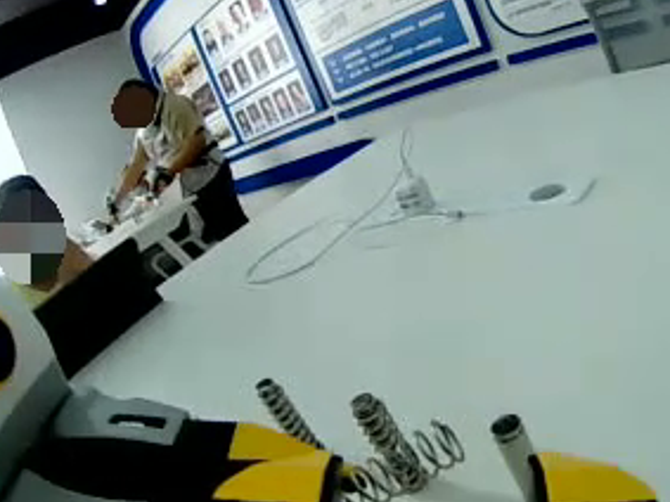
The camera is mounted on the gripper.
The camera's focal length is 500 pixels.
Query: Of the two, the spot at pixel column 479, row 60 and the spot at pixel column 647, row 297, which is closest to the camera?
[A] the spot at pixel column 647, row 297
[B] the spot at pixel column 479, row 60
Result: [A] the spot at pixel column 647, row 297
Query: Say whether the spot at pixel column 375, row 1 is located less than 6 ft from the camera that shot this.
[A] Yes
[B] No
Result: [B] No
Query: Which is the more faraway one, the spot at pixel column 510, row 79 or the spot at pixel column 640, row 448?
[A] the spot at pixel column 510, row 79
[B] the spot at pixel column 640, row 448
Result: [A] the spot at pixel column 510, row 79
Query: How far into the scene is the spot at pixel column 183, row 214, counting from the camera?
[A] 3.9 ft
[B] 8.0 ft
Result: [B] 8.0 ft
